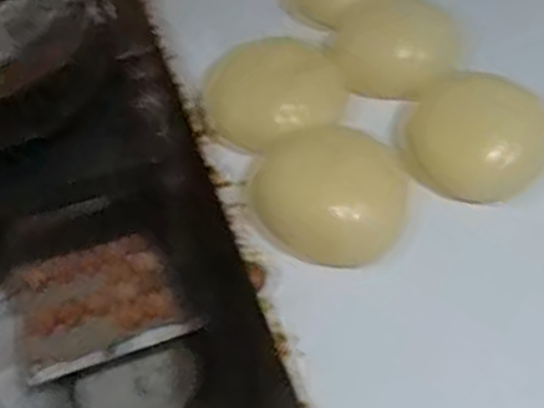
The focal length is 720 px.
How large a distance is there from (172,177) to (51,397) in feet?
1.545

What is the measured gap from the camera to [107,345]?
49.78 inches

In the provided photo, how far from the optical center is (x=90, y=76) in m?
1.048

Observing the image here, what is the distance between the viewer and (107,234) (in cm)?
131.2

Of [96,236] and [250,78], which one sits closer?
[250,78]

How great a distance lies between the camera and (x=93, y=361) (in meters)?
1.277

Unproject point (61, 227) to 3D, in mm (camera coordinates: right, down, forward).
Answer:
(-364, 39, 1266)

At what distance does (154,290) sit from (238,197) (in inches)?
19.60

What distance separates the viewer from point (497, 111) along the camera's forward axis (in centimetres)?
78.2

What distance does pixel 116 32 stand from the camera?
104.0cm

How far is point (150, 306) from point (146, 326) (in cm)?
3.8

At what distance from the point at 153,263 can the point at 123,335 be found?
0.134 metres

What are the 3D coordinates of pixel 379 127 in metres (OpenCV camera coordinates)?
(0.126, -0.090, 0.848)

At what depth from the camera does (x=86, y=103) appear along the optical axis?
1065 millimetres

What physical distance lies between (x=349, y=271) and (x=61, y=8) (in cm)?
54.3

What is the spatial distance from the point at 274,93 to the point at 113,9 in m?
0.298

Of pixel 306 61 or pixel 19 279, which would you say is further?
pixel 19 279

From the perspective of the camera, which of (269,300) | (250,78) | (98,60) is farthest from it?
(98,60)

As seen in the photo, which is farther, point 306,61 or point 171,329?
point 171,329

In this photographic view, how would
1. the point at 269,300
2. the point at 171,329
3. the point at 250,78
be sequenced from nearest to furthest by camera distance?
the point at 269,300 → the point at 250,78 → the point at 171,329

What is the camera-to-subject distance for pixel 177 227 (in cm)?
134.5

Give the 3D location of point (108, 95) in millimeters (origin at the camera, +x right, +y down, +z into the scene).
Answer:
(-241, -162, 1077)

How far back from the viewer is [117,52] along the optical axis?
3.451 feet
